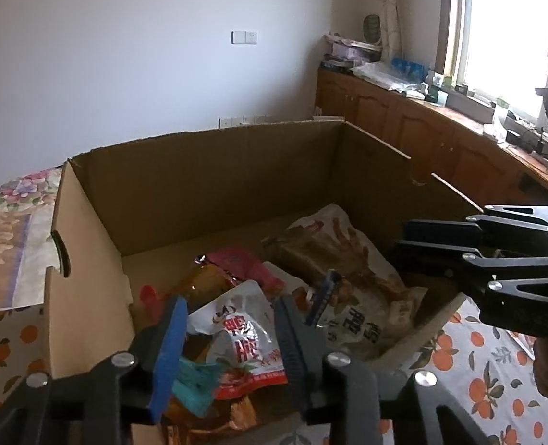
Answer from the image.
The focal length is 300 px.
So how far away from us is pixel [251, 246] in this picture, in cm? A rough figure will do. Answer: About 33 centimeters from the camera.
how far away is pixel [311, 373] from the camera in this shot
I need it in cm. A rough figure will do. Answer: That's 7 centimeters.
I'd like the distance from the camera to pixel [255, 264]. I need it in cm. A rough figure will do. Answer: Its depth is about 27 centimeters.
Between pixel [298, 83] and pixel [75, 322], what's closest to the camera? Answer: Pixel [75, 322] is closer to the camera.
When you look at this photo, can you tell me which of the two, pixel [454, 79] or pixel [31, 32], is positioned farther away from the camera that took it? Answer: Probably pixel [454, 79].
